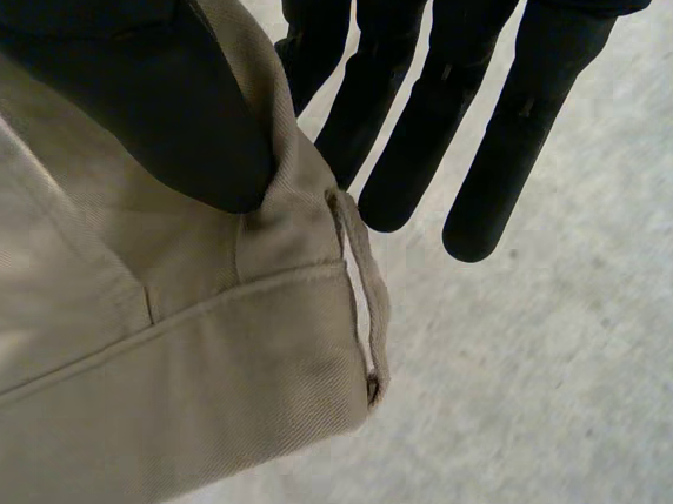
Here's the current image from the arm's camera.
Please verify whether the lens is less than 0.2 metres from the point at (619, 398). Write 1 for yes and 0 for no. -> 0
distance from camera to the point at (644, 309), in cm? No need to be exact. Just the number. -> 60
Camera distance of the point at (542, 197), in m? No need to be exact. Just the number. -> 0.63
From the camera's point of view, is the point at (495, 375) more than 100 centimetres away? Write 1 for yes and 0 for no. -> 0
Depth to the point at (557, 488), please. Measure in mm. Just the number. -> 591
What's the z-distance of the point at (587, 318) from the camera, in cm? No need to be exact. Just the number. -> 61
